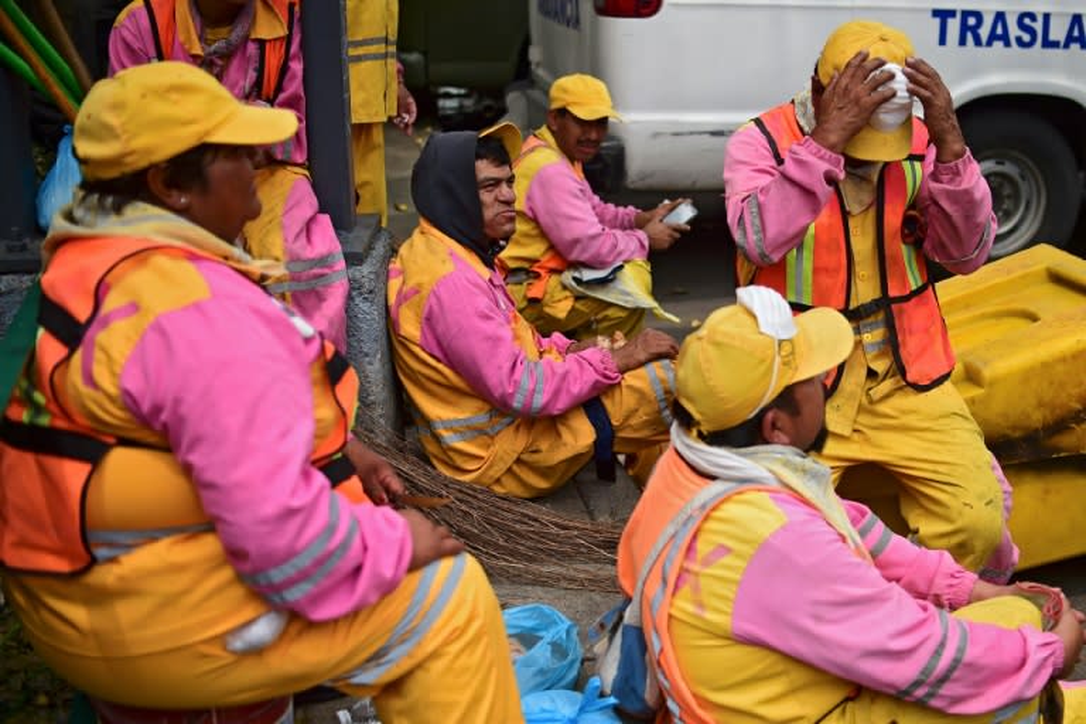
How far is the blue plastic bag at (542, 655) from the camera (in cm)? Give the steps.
Endpoints: (536, 603), (555, 690)
Actual span ≈ 21.5 cm
Span in pixels = √((555 − 536)² + (690 − 603)²) = 89 px
Focal length ≈ 1460 px
Distance from the camera = focal length × actual span ÷ span in pixels = 1460 × 21.5 ÷ 89 = 352.7 cm
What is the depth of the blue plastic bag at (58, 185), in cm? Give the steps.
Endpoints: (70, 126), (44, 232)
Actual span ≈ 30.7 cm
Span in pixels = √((70 − 44)² + (232 − 126)²) = 109 px
Distance from the camera = focal length × actual span ÷ span in pixels = 1460 × 30.7 ÷ 109 = 411.2 cm
